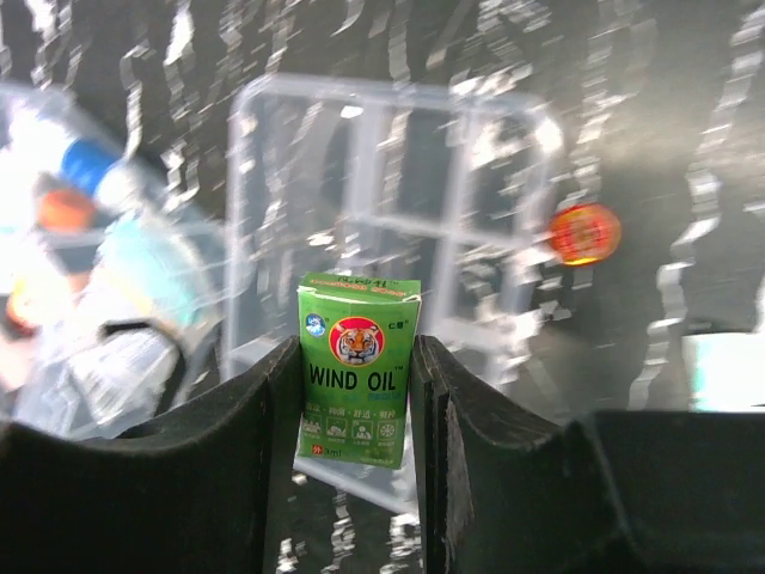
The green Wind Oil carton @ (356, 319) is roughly 2.9cm across.
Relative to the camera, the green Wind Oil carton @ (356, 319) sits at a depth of 12.6cm.
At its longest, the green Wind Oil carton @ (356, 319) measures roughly 5.6cm.
